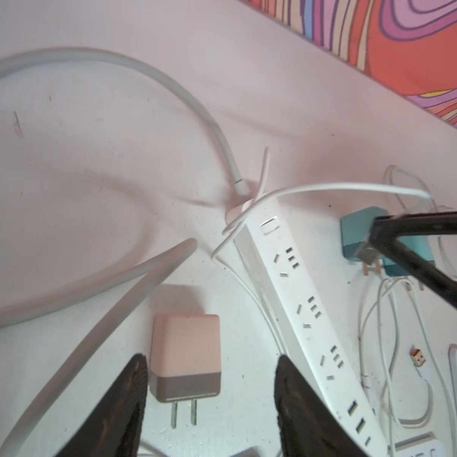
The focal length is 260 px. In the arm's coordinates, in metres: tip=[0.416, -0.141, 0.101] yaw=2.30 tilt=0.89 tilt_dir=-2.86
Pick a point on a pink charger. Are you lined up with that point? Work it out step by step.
Pink charger: at (184, 352)
Where the gripper would land, going straight down: (155, 347)
Gap right in the picture: about 0.016 m
Gap up in the picture: about -0.003 m
Picture right, in the arm's axes = (cos(yaw), sin(yaw)) = (cos(2.30), sin(2.30)) = (-0.666, 0.746)
Picture up, in the arm's axes = (-sin(yaw), cos(yaw)) = (-0.746, -0.666)
Move = gap right * picture right + gap up * picture up = 0.016 * (-0.666, 0.746) + (-0.003) * (-0.746, -0.666) = (-0.008, 0.014) m
Goal = tip + move = (0.416, -0.141) + (-0.008, 0.014) = (0.408, -0.127) m
Length of the move = sqrt((-0.008)^2 + 0.014^2) = 0.016 m
Lined up (within 0.02 m)? 0.016 < 0.02, so yes
